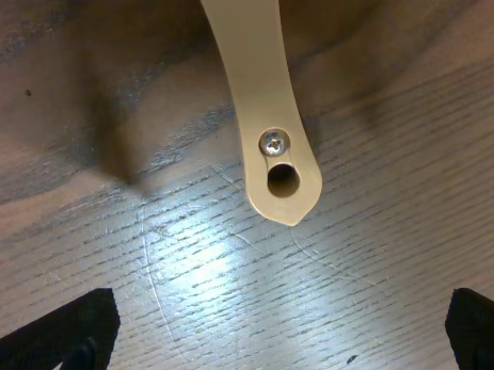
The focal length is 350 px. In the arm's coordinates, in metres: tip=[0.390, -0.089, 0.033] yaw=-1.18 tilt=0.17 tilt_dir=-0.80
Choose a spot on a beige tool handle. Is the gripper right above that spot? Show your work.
Beige tool handle: pixel (284, 181)
Going straight down, the gripper lands at: (262, 240)
Offset right in the image ~ 0.006 m
Offset up in the image ~ 0.029 m
Image right, in the arm's axes = (cos(yaw), sin(yaw)) = (cos(-1.18), sin(-1.18)) = (0.381, -0.925)
Image up, in the arm's axes = (-sin(yaw), cos(yaw)) = (0.925, 0.381)
Move = offset right * image right + offset up * image up = 0.006 * (0.381, -0.925) + 0.029 * (0.925, 0.381) = (0.029, 0.005) m
New position = tip + move = (0.390, -0.089) + (0.029, 0.005) = (0.419, -0.084) m
Length of the move = sqrt(0.029**2 + 0.005**2) = 0.029 m
Lined up (within 0.02 m)? 0.029 >= 0.02, so no
